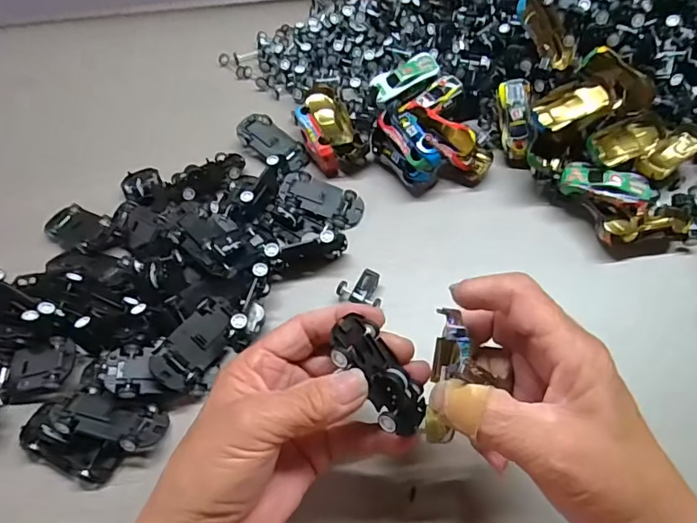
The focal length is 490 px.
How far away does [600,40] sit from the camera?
384mm

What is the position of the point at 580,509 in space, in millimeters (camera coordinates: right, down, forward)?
(88, 94, 180)

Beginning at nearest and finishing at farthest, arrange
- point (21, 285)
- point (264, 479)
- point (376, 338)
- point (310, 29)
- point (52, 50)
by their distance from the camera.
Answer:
point (264, 479), point (376, 338), point (21, 285), point (310, 29), point (52, 50)

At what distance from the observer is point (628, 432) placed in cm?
18.7

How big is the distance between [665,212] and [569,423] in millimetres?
254

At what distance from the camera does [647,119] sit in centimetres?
36.7

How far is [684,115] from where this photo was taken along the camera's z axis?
0.383 meters

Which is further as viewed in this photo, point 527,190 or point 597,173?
point 527,190

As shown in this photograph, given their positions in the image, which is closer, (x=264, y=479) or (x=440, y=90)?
(x=264, y=479)

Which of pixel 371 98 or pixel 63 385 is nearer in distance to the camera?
pixel 63 385

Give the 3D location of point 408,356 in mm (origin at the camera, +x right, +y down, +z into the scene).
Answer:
(32, 50, 256)

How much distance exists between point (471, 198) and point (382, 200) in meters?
0.073

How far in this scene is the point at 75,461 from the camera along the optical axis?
297 mm

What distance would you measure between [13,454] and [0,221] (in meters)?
0.370

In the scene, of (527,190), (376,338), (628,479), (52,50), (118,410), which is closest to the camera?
(628,479)

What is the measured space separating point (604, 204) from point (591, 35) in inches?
5.59

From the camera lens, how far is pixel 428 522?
0.904ft

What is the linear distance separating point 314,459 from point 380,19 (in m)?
0.398

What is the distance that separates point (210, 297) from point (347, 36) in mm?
277

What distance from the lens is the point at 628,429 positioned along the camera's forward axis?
0.615 ft

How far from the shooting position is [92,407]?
302mm

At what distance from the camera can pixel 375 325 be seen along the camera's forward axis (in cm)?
25.4

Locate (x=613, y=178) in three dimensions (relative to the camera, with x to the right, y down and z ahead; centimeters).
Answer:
(19.7, -6.2, 35.4)
